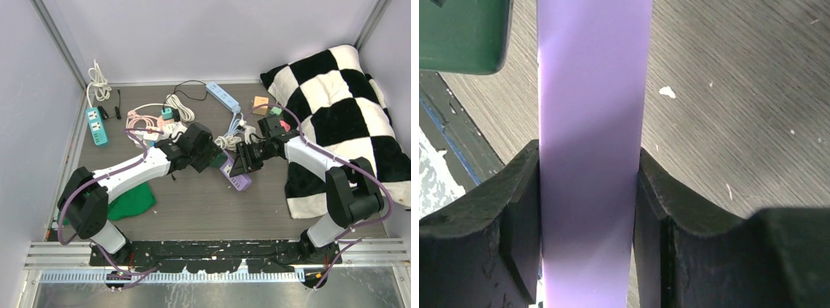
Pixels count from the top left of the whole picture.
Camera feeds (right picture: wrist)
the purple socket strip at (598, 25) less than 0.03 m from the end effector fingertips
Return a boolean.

false

